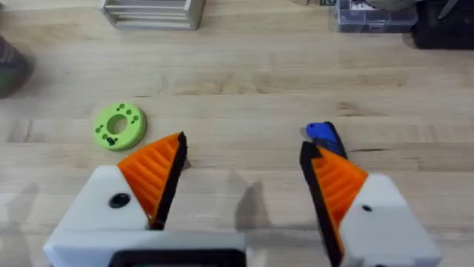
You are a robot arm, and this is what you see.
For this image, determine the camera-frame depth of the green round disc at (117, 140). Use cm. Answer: Roughly 46.2 centimeters.
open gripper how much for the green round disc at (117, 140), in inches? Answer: I'd estimate 3.6 inches.
